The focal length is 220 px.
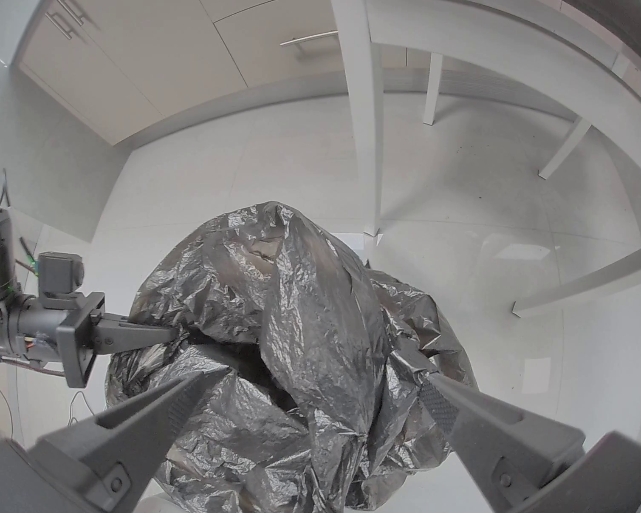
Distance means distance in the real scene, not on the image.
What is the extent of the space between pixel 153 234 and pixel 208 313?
64.5 centimetres

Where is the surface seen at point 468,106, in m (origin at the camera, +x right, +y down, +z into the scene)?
(0.444, -0.446, 0.510)

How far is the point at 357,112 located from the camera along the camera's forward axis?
0.637ft

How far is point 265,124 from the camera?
0.635m

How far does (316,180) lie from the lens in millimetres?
517

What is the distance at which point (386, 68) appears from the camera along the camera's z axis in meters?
0.493

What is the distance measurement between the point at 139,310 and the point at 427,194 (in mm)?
523

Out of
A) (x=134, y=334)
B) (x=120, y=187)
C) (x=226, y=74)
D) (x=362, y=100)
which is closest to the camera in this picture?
(x=134, y=334)

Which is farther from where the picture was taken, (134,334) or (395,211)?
(395,211)

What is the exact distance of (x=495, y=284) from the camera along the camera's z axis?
362 millimetres

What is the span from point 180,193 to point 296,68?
0.514m

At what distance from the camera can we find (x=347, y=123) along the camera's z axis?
56.4 centimetres

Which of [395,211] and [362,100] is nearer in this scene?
[362,100]

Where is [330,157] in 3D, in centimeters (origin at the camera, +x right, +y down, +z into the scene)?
(2.7, -24.9, 53.2)

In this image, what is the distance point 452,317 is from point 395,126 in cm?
48.5

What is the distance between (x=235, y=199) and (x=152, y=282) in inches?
17.43

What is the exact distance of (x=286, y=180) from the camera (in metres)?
0.535

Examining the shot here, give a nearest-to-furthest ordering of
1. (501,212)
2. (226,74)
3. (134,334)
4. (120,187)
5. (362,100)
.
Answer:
1. (134,334)
2. (362,100)
3. (501,212)
4. (226,74)
5. (120,187)

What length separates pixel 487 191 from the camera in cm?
42.2

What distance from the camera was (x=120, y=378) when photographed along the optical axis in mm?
131

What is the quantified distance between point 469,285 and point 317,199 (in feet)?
1.199

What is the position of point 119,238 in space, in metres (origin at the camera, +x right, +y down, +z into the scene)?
(-0.752, -0.076, 0.633)

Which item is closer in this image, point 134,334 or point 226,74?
point 134,334
